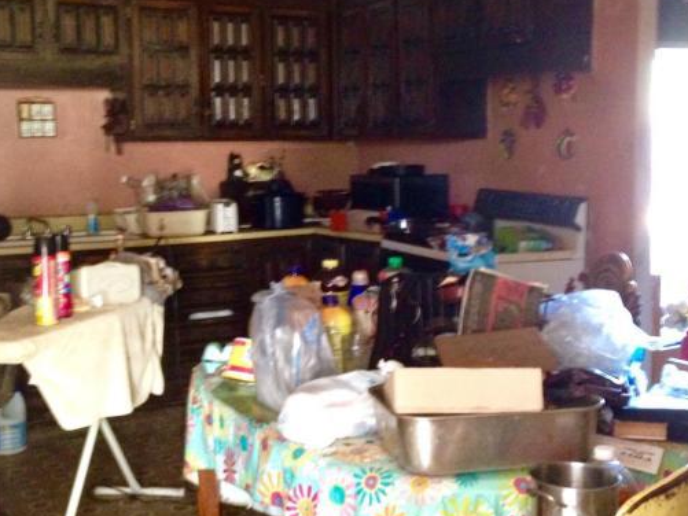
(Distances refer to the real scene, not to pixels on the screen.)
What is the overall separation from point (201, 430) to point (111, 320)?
47cm

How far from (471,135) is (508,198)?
44cm

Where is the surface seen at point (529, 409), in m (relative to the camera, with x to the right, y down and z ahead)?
(0.36, 0.29, 1.77)

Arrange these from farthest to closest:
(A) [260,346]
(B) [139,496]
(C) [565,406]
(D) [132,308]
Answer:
1. (B) [139,496]
2. (D) [132,308]
3. (A) [260,346]
4. (C) [565,406]

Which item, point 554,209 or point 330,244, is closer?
point 554,209

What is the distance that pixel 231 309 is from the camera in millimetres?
5136

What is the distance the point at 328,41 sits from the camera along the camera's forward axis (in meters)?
5.64

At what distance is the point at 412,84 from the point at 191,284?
5.35ft

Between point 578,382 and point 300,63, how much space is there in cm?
393

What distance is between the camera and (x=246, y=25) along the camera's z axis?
5381mm

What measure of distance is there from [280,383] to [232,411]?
0.49 feet

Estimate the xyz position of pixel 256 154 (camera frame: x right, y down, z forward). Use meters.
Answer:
(-0.56, -0.66, 5.75)

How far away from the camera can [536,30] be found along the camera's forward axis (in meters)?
4.06

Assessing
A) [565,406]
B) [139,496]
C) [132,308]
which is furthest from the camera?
[139,496]

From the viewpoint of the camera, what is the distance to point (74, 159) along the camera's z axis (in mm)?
5222

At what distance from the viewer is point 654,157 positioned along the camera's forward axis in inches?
156

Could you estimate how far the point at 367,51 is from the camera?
17.6 ft

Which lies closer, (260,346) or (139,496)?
(260,346)

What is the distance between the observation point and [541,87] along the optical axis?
440 centimetres

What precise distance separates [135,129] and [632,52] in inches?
107

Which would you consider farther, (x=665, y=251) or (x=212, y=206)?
(x=212, y=206)

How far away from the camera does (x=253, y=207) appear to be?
5.33 meters

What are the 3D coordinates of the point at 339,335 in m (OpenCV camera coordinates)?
(-0.01, 0.20, 2.36)
